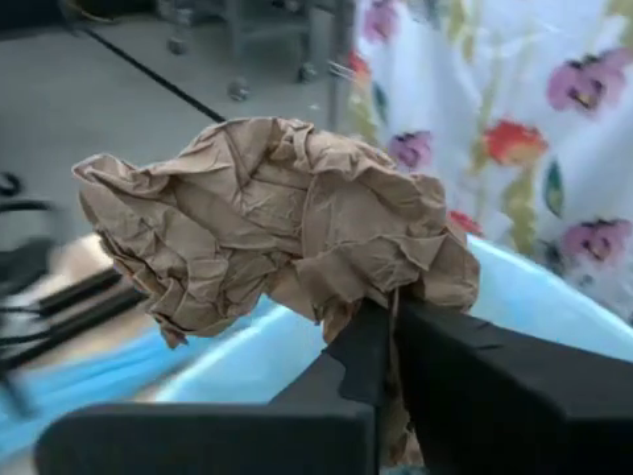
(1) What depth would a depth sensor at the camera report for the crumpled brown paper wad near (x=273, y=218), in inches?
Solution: approximately 4.5 in
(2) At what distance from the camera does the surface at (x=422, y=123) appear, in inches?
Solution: approximately 50.8 in
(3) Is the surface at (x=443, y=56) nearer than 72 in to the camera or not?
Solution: yes
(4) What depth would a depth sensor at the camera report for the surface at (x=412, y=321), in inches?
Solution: approximately 3.4 in
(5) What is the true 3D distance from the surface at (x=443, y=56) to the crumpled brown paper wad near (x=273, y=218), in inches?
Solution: approximately 46.6 in
